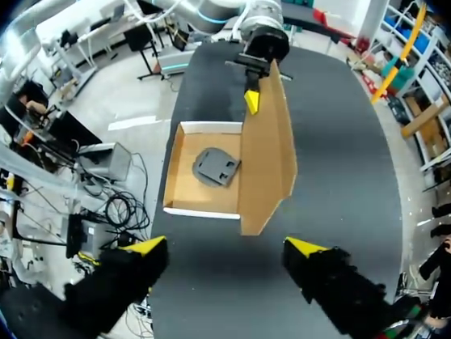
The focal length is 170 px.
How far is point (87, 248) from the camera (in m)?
0.717
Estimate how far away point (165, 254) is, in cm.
9.9
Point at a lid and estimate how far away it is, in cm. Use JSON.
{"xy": [264, 158], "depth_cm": 21.4}
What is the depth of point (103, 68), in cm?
198.1
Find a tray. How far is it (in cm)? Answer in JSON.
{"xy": [183, 174], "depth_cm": 36.9}
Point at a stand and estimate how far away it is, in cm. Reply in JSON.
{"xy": [216, 166], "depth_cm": 35.1}
